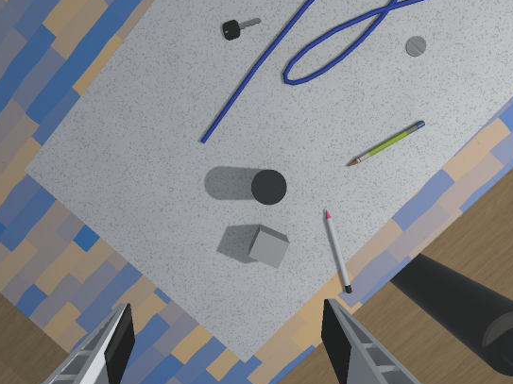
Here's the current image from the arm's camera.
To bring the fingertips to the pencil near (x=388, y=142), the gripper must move 20cm to the right, 2cm up and 32cm forward.
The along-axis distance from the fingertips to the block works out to 26cm.
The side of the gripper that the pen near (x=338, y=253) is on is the right.
